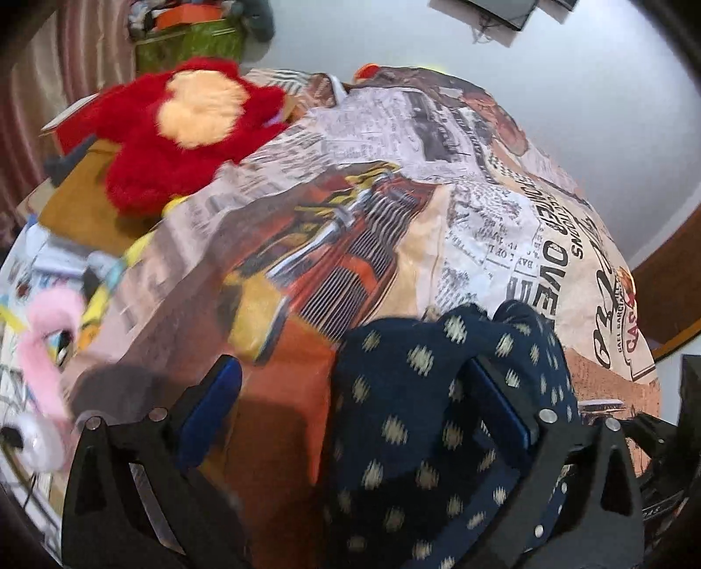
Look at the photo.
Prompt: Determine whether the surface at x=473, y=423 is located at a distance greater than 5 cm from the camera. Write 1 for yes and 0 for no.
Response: 1

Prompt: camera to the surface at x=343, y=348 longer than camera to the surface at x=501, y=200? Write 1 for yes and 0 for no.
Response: 0

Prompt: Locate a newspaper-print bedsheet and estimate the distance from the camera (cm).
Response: x=478, y=219, 28 cm

